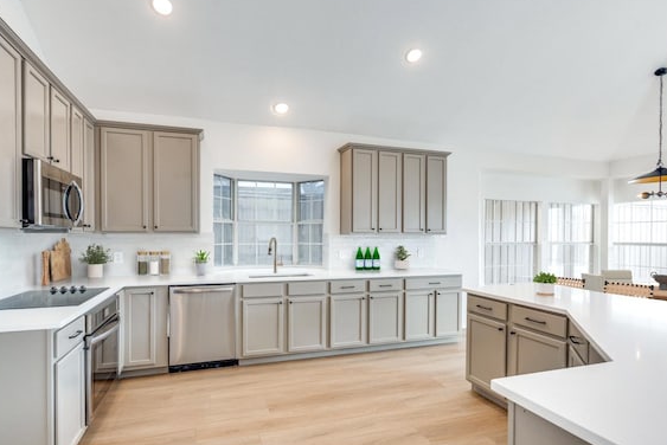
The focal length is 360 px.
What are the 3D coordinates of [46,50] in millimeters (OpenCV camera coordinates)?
(-2543, -1523, 3150)

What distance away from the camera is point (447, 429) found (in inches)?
99.1

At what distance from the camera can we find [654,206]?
6072mm

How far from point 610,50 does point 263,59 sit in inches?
150

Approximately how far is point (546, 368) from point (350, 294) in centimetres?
207

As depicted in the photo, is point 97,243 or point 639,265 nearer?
point 97,243

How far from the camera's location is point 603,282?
4.36 m

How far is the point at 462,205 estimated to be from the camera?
529cm

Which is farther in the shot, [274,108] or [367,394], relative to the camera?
[274,108]

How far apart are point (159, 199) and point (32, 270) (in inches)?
47.4

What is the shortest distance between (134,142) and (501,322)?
3.74m

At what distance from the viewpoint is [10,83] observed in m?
2.03

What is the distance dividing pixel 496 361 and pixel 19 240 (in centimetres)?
392

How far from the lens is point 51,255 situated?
3137mm

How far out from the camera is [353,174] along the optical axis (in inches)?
172

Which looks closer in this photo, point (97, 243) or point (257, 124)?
point (97, 243)

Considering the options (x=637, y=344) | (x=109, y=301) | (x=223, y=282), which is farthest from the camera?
(x=223, y=282)

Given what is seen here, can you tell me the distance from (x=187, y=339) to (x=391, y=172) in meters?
3.01

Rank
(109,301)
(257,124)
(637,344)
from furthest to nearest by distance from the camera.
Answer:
(257,124) → (109,301) → (637,344)

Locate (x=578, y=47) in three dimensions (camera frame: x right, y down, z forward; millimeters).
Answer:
(2649, -1885, 4002)

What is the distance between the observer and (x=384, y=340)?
164 inches

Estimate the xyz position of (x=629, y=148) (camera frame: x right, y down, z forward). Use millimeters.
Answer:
(4695, -1166, 5834)

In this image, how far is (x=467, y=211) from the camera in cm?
532
